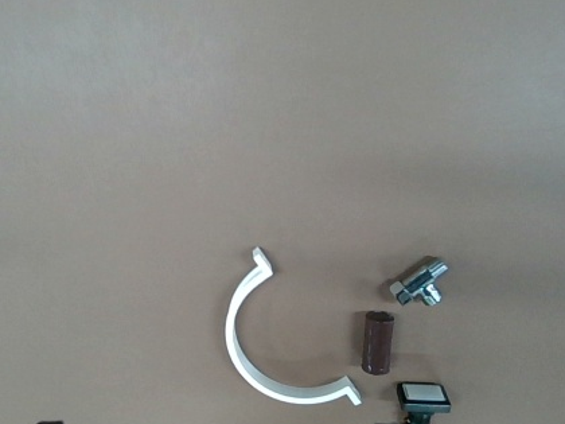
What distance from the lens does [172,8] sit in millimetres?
497

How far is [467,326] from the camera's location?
556mm

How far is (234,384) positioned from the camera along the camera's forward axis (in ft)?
1.871

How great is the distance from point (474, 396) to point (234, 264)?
11.91 inches

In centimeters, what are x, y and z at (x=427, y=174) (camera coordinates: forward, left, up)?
(52.5, -14.1, 3.6)

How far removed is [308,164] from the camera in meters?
0.524

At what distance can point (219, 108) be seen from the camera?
0.514 metres

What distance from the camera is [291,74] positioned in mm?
508

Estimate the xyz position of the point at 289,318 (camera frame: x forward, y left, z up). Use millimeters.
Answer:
(555, -8, -114)

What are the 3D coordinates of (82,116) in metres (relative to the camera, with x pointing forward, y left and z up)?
(0.515, 0.199, 0.094)

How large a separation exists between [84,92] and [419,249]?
36.9 centimetres

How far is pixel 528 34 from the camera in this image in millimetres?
501

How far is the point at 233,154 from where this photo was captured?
522 millimetres

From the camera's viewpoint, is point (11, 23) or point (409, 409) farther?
point (409, 409)

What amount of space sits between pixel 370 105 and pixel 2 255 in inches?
16.31

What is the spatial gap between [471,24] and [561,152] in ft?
0.493

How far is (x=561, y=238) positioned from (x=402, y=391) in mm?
224

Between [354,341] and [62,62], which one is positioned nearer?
[62,62]

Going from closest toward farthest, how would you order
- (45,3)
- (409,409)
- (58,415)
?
(45,3) → (409,409) → (58,415)

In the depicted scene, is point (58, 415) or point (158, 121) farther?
point (58, 415)

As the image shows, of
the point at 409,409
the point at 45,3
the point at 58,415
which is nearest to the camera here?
the point at 45,3

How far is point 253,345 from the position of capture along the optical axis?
561 millimetres

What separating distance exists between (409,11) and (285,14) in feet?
0.370
